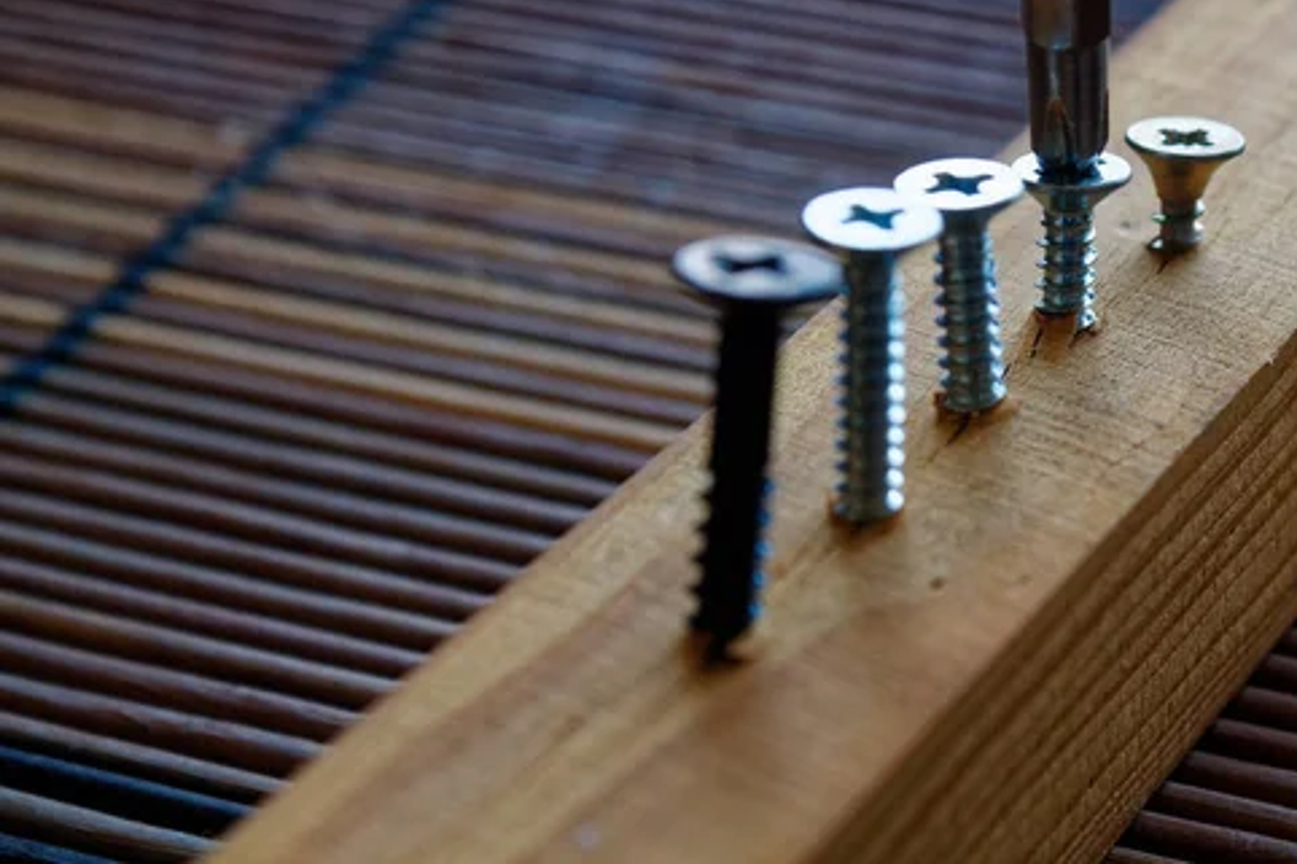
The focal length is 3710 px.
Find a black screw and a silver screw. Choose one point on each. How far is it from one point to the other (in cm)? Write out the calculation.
Black screw: pixel (744, 415), depth ≈ 21.9 cm
Silver screw: pixel (870, 340), depth ≈ 22.7 cm
Offset in the image plane ≈ 0.9 cm
Depth offset = 22.7 - 21.9 = 0.8 cm
Straight-line distance = sqrt(offset in the image plane^2 + depth offset^2) = sqrt(0.9^2 + 0.8^2) = 1.2 cm
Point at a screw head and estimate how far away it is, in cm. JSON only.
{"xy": [757, 270], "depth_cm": 21.7}
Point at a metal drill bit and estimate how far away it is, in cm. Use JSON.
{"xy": [1066, 47], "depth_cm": 24.5}
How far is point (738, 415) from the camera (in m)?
0.22
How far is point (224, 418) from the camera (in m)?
0.30
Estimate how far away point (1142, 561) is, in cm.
24.4
